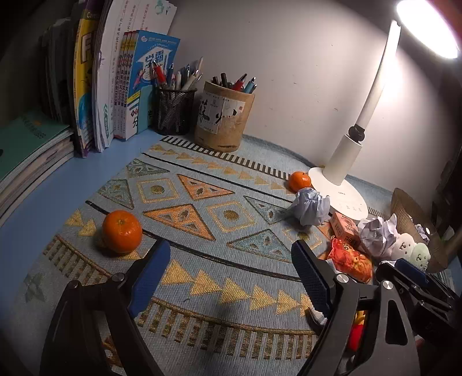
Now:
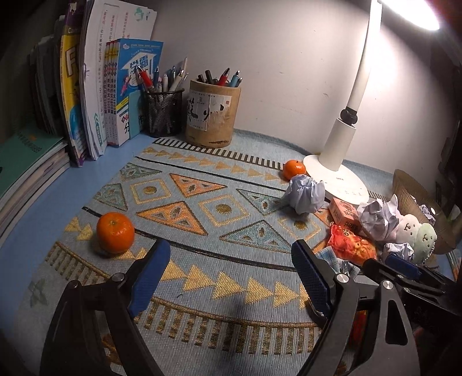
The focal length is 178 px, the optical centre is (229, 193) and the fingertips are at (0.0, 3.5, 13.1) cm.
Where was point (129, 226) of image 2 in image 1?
[137, 227]
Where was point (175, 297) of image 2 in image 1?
[182, 301]
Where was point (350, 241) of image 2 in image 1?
[349, 255]
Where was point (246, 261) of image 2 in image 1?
[252, 268]
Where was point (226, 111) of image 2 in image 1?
[238, 117]
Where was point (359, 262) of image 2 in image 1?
[357, 276]
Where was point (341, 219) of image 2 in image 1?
[342, 233]
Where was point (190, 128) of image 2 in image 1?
[200, 130]
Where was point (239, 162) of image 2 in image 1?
[246, 168]
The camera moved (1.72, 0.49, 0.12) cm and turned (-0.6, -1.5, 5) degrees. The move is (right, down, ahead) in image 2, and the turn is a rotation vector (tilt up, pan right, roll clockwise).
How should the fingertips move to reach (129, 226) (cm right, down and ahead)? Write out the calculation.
Match in image 1: (137, 227)
Lens distortion: too large to triangulate
Depth by eye ≈ 14.5 cm
Right of the camera ≈ -9.3 cm
Down from the camera ≈ 3.1 cm
From the fingertips = (right, down, depth) - fingertips = (-9.3, 3.1, 14.5) - (0.0, 3.5, 13.1) = (-9.3, -0.4, 1.4) cm
Between the fingers? no
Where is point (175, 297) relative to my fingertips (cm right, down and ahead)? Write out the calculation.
Match in image 1: (182, 301)
Lens distortion: too large to triangulate
Depth by eye ≈ 12.7 cm
Right of the camera ≈ -4.5 cm
Down from the camera ≈ 8.8 cm
From the fingertips = (right, down, depth) - fingertips = (-4.5, 8.8, 12.7) - (0.0, 3.5, 13.1) = (-4.5, 5.3, -0.4) cm
Between the fingers? no
